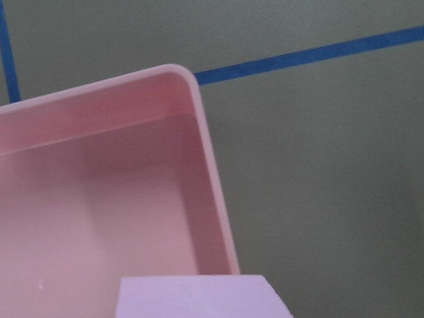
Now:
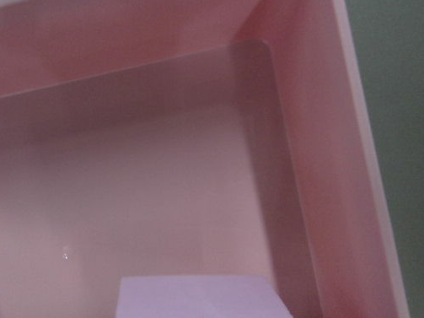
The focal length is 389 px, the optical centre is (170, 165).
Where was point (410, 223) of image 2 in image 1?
[341, 254]
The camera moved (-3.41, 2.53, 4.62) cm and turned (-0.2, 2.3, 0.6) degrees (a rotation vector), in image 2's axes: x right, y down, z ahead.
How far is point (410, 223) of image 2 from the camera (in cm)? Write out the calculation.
Same point in image 1: (341, 254)
Lens distortion: small
Corrected for the turn = (341, 254) rotated by (0.2, -2.3, -0.6) degrees = (323, 249)
Disparity in x = 323 - 410 = -87 px
Pixels from centre = 323 - 170 = 153 px
Depth = (focal length · move right - pixels from centre · move ahead) / disparity = (389 · (-3.41) - 153 · 4.62) / (-87) = (-1326.49 - 706.86) / (-87) = -2033.35 / (-87) = 23.4 cm
